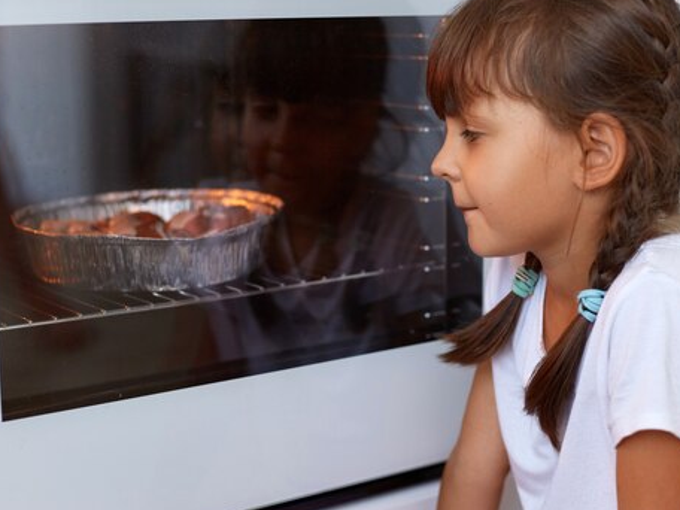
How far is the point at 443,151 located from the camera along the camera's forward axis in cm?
117

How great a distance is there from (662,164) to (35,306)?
542 millimetres

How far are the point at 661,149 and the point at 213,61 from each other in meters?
0.39

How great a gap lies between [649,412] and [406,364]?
0.33m

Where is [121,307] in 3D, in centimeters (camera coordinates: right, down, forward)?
(-20, 5, 120)

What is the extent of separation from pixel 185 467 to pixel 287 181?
0.30 metres

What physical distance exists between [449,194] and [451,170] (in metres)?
0.22

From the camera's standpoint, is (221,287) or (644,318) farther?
(221,287)

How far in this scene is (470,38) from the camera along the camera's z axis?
1.13 metres

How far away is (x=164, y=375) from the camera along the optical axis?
3.87ft

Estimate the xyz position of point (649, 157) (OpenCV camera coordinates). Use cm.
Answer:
(26, -8, 112)

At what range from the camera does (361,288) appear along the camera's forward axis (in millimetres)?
1337

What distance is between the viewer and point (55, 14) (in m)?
1.04

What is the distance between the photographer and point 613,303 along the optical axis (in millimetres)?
1104

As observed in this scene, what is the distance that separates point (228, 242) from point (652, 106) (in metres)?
0.43

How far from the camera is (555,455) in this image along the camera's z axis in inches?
49.8

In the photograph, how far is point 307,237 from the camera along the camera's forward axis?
1.32 metres

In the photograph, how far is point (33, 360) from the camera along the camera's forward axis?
1.10 metres

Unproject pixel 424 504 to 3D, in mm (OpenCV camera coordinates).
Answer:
(87, 257, 1369)
